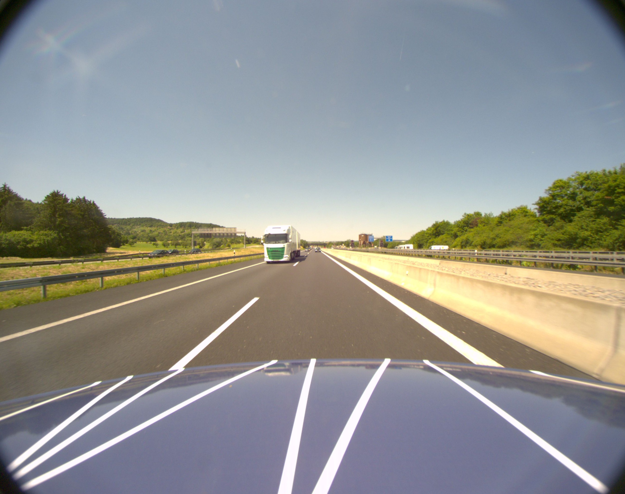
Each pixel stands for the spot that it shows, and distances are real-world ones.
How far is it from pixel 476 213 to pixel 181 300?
8493 centimetres

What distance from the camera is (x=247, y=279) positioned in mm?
11869

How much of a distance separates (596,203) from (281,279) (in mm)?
49653

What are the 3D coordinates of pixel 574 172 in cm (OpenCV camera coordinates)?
(4691, -1384, 3954)

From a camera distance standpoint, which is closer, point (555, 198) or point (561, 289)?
point (561, 289)

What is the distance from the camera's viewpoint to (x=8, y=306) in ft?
23.2

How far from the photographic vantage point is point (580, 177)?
124 feet

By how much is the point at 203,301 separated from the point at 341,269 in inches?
383

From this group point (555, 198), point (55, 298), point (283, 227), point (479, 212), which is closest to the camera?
point (55, 298)

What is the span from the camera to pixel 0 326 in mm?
5257

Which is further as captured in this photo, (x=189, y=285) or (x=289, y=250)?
(x=289, y=250)

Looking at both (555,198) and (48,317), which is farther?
(555,198)

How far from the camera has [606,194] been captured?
3105 cm

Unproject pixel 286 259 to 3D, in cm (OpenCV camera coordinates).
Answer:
(-263, 95, 2147)

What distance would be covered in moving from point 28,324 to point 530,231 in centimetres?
5979

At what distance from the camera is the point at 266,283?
33.8 ft

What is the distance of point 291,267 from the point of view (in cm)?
1803

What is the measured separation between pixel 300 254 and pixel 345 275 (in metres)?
27.1

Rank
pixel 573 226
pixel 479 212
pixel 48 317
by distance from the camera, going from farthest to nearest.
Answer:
pixel 479 212 → pixel 573 226 → pixel 48 317

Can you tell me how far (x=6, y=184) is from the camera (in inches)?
2113

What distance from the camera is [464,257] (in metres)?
27.3

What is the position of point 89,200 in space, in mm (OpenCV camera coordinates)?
(-80257, -17631, 78588)

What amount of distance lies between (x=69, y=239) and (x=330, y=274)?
241 ft
